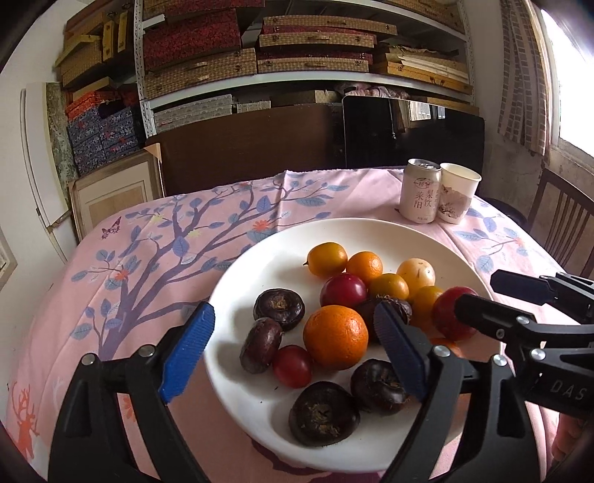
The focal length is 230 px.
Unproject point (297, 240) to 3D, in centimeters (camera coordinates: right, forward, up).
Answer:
(0.3, 25.9, 0.4)

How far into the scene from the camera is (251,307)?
204 millimetres

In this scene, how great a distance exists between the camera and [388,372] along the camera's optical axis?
118mm

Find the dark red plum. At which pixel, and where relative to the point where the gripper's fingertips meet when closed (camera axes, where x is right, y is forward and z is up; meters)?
[451,314], offset (0.101, -0.014, -0.010)

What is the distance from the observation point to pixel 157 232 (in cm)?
34.4

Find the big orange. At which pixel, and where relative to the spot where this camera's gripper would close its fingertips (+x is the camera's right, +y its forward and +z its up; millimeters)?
(335, 337), offset (26, 3, -24)

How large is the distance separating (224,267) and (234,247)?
3.9 centimetres

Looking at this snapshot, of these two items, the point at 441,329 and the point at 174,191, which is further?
the point at 174,191

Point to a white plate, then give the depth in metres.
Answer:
(260, 268), 0.233 metres

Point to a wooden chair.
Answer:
(564,223)

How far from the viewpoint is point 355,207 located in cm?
36.3

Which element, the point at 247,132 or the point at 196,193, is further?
the point at 247,132

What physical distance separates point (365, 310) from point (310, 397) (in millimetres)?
74

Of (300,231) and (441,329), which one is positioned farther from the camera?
(300,231)

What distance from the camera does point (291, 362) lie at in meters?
0.135

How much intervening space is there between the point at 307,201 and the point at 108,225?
449 millimetres

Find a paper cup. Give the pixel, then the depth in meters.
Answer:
(457, 193), 0.274 meters

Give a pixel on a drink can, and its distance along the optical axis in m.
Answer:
[420,196], 0.292 m

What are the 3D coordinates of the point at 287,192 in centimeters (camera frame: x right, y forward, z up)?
(-1.2, 41.6, 9.7)

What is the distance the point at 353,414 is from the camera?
4.09 inches

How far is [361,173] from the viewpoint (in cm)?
47.7

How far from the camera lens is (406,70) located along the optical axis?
2.563 ft

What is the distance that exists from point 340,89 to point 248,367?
125.9 cm
